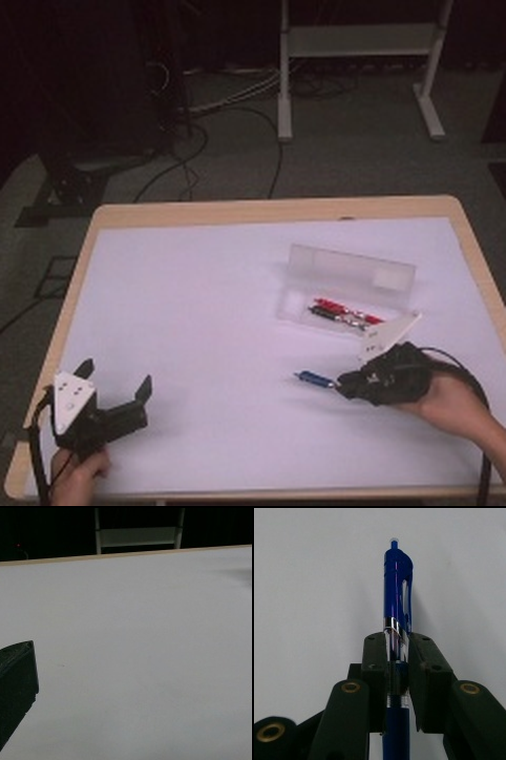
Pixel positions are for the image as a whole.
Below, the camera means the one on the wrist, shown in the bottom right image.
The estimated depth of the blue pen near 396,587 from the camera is 4.2 inches.
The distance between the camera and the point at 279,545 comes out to 7.7 inches.
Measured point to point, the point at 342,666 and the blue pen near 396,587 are 2.8 inches apart.
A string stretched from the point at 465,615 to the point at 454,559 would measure 2.0 inches.
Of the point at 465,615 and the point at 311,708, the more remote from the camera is the point at 465,615.
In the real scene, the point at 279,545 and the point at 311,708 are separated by 5.6 inches, point to point.
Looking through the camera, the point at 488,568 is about 7.1 inches away.
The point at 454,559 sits 7.3 inches from the camera.
